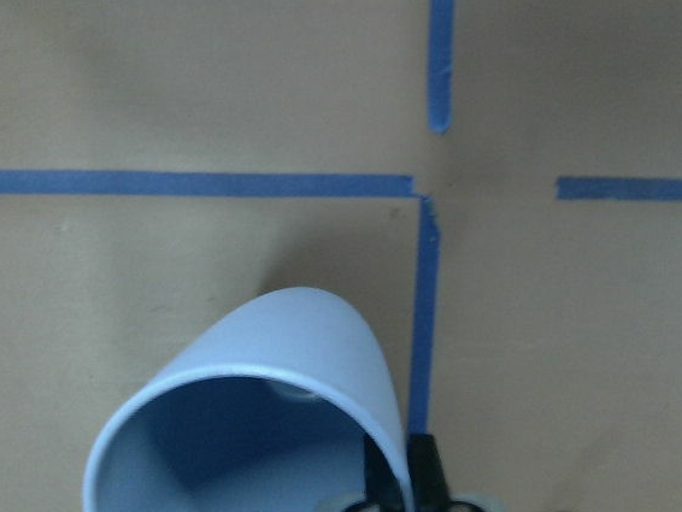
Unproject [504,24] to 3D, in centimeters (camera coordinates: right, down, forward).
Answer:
(6.7, -9.6, 22.8)

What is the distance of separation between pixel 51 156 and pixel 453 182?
16.9cm

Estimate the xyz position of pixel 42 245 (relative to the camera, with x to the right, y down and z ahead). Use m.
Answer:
(-0.127, -0.005, 0.244)

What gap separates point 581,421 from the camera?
268mm

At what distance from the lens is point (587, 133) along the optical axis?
238mm

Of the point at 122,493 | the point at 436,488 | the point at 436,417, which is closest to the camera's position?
the point at 436,488

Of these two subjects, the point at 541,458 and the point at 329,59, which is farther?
the point at 541,458

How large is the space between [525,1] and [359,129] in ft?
0.281

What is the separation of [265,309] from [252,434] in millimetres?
52

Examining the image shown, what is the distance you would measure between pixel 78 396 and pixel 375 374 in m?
0.159

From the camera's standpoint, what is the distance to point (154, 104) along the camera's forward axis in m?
0.232

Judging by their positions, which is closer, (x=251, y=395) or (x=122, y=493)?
(x=122, y=493)

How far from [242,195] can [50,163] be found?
8.0 centimetres

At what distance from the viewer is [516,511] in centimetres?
27.8

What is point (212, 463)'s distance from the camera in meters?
0.192

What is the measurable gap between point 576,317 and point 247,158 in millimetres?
166

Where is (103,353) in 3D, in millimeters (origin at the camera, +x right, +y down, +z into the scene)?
(-107, 44, 255)

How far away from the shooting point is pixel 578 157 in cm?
24.0

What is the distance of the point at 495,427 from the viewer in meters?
0.267

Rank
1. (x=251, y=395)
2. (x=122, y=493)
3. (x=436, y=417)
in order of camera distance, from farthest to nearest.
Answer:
(x=436, y=417), (x=251, y=395), (x=122, y=493)

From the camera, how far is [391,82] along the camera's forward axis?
9.14 inches

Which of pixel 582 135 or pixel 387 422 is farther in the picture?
pixel 582 135

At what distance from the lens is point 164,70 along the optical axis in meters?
0.229
